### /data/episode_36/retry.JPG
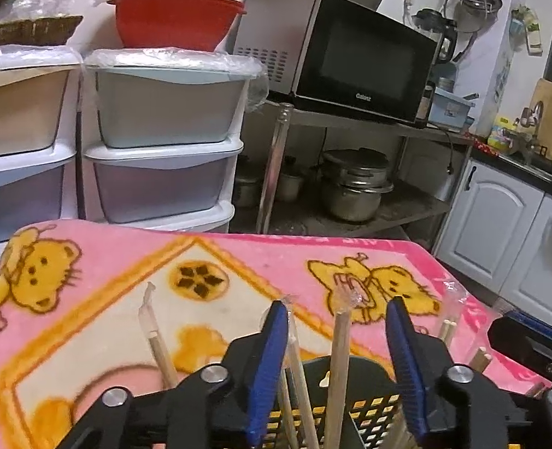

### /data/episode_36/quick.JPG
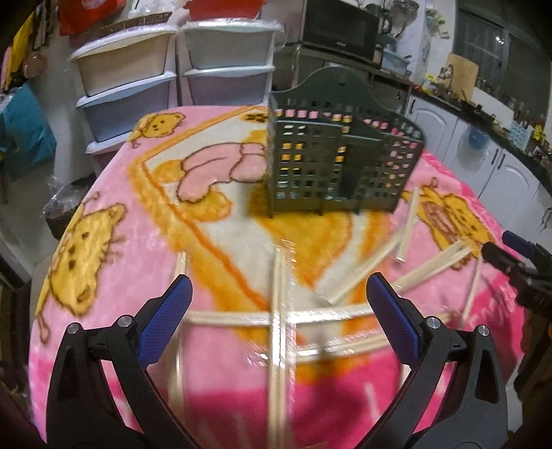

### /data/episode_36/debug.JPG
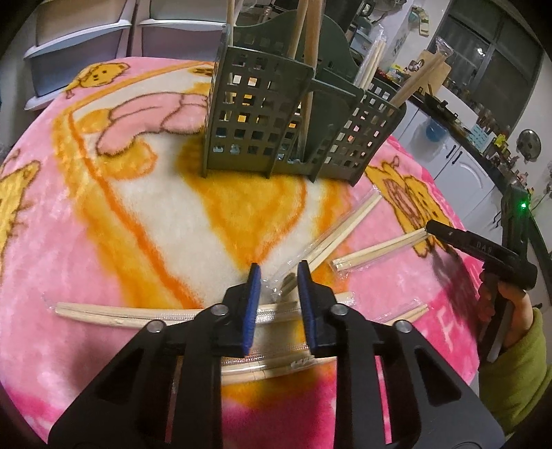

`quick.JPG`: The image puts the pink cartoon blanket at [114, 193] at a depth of 24.4 cm.
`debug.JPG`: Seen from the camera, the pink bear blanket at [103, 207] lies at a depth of 11.7 cm.
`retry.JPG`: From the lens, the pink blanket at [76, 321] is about 35.2 cm away.
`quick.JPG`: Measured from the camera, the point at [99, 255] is 17.1 cm away.
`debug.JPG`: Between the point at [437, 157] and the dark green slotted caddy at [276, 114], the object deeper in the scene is the point at [437, 157].
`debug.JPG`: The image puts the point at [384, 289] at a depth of 15.5 cm.
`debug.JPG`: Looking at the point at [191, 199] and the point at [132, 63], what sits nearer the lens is the point at [191, 199].
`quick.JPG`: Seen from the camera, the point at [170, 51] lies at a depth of 45.8 cm.
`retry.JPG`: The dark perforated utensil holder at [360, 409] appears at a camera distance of 20.8 cm.
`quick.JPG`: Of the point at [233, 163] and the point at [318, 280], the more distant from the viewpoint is the point at [233, 163].
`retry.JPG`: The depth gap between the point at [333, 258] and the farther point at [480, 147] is 78.0 cm.
